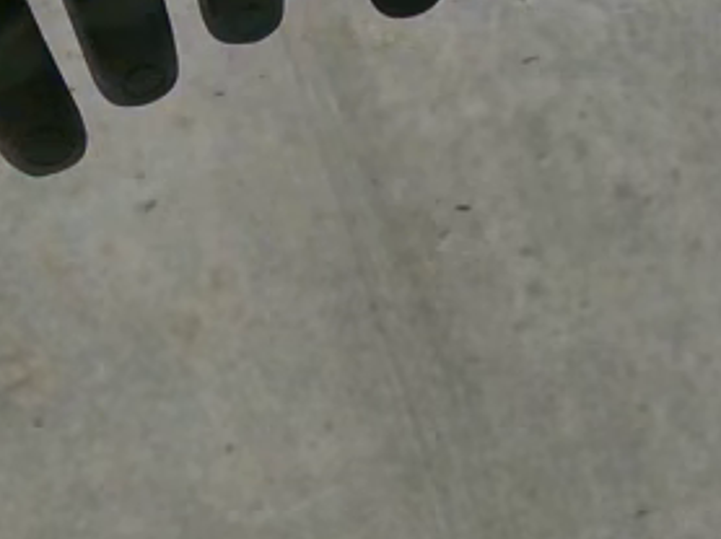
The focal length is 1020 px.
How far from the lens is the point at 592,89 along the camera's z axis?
2.549 feet

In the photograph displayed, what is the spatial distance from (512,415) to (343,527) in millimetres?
146

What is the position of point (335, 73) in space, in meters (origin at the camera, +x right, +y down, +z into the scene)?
(-0.016, -0.135, 0.739)

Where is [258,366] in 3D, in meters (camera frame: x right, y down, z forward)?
(-0.069, 0.067, 0.697)

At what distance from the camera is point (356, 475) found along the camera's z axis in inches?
27.49

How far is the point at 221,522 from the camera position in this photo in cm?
67.6

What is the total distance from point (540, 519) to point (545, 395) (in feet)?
0.299

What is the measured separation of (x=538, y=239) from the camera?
0.751 meters

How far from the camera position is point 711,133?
2.599ft

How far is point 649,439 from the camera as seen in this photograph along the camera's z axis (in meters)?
0.745

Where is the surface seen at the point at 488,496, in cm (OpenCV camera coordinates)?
(9.2, 16.3, 71.4)

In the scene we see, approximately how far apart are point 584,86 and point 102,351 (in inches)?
15.73

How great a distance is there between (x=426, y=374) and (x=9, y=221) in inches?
11.57

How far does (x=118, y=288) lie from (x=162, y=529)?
16.2cm

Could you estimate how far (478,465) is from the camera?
0.716 metres

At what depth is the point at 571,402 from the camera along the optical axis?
737mm

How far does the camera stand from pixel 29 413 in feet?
2.178

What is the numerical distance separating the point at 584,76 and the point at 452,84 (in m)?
0.105
